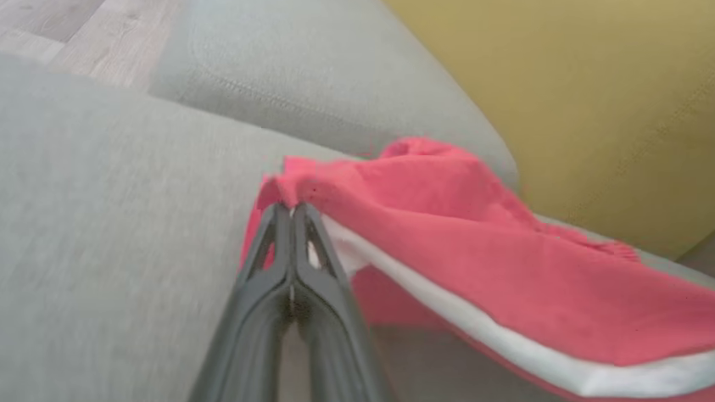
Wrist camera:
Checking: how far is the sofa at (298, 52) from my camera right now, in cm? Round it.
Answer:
About 55 cm from the camera.
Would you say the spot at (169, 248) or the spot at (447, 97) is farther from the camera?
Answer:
That's the spot at (447, 97).
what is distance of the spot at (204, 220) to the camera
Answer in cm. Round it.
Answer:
Its depth is about 22 cm.
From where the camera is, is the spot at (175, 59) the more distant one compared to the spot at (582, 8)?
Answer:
no
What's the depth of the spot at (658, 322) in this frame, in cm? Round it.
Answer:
Looks like 23 cm.
